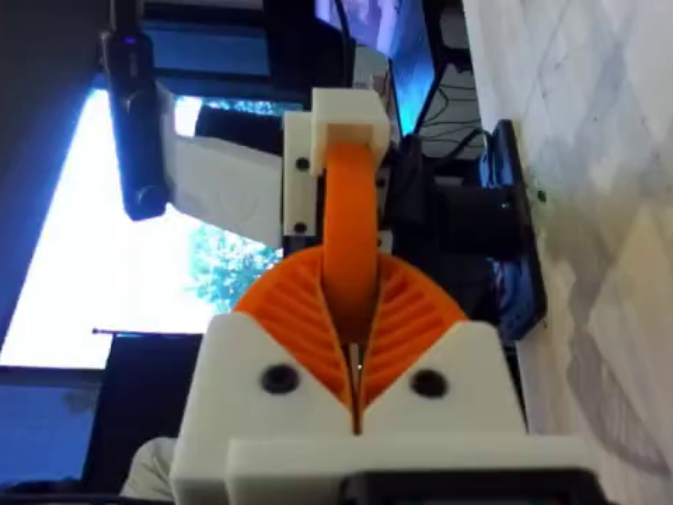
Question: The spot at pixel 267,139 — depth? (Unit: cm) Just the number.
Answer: 35

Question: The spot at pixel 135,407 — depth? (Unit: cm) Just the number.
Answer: 174

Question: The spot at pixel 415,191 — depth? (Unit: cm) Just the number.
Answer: 40

